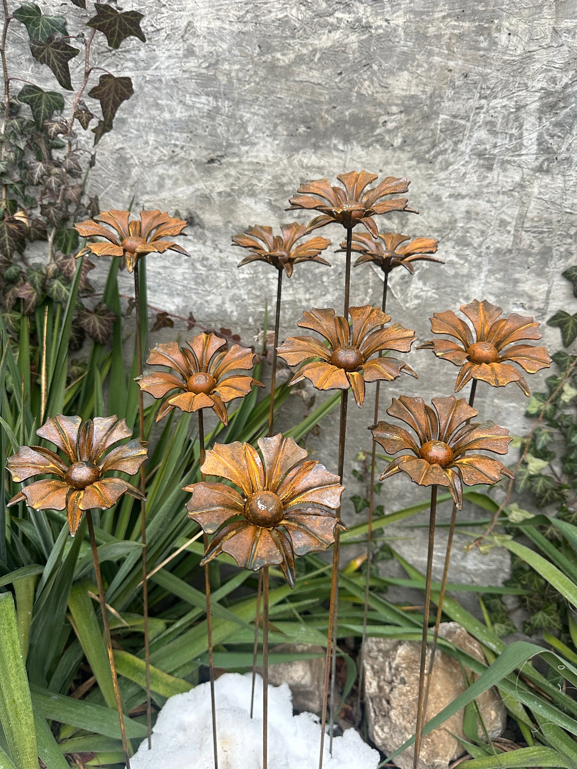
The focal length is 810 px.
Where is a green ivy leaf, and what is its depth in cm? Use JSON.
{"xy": [109, 101], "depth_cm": 86.2}
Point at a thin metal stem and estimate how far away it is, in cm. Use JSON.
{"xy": [141, 505], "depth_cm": 70.4}
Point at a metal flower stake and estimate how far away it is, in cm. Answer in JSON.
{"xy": [132, 252], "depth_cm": 66.0}
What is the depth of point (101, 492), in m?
0.571
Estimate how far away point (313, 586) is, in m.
0.954
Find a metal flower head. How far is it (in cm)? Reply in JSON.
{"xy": [265, 505], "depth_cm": 57.3}
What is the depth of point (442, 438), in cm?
63.9
